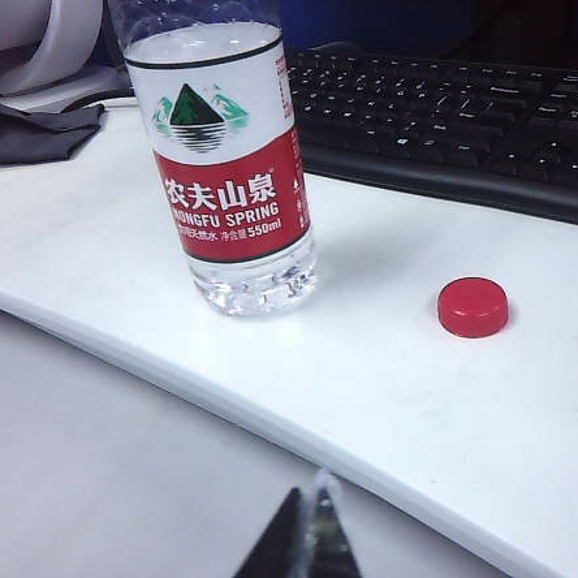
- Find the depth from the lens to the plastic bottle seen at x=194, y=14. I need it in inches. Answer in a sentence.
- The plastic bottle seen at x=194, y=14 sits 8.4 in from the camera.
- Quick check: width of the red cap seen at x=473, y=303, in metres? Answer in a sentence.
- For the red cap seen at x=473, y=303, the width is 0.031 m.
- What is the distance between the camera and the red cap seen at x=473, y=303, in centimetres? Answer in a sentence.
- The distance between the lens and the red cap seen at x=473, y=303 is 26.6 cm.
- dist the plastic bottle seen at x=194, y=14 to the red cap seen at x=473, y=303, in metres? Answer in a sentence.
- distance from the plastic bottle seen at x=194, y=14 to the red cap seen at x=473, y=303 is roughly 0.163 m
